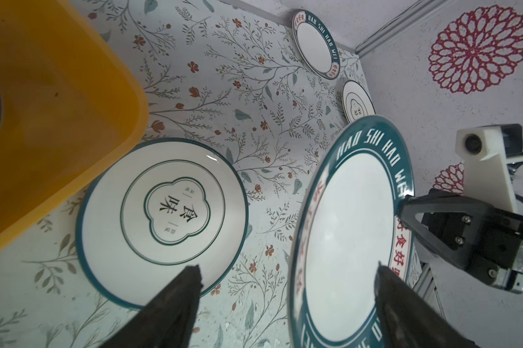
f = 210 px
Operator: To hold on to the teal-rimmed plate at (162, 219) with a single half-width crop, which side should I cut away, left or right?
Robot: right
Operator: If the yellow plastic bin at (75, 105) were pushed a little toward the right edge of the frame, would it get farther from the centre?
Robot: no
